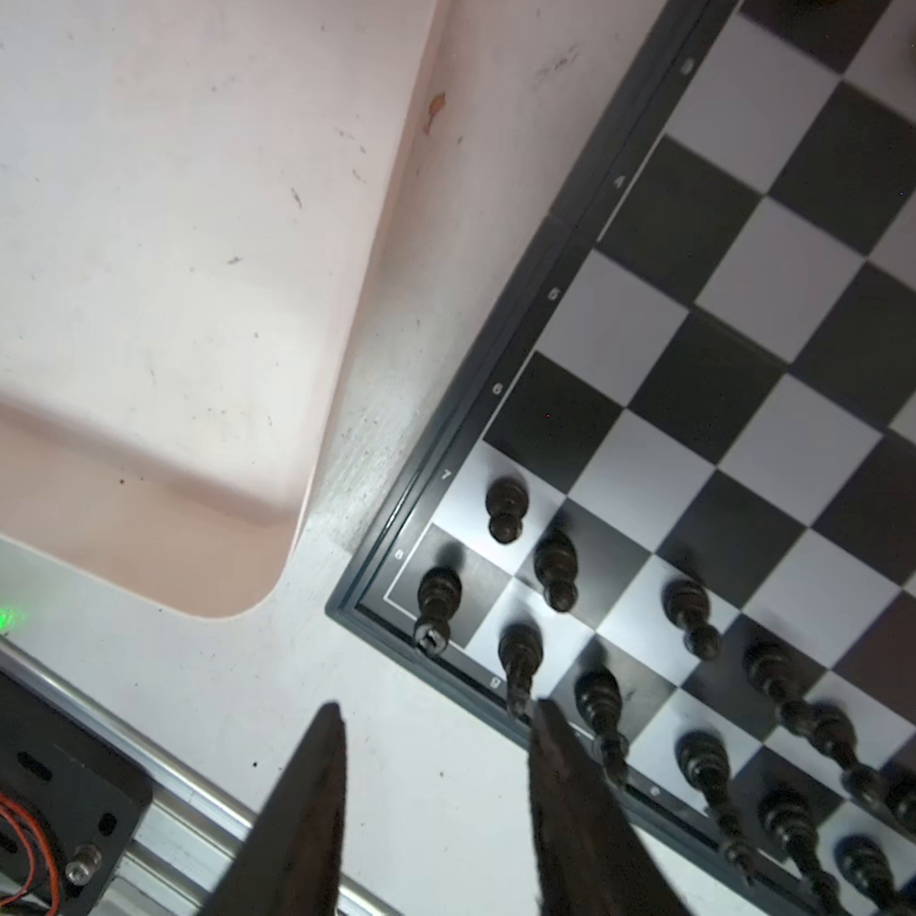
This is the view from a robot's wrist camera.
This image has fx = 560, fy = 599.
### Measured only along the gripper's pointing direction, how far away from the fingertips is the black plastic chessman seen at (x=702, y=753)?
3.7 cm.

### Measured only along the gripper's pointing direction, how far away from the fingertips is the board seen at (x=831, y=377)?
6.5 cm.

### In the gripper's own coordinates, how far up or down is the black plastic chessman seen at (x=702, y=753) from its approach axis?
6.1 cm down.

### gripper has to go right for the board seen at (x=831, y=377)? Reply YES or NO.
YES.

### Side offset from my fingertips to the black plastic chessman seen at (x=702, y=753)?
7.6 cm to the right.

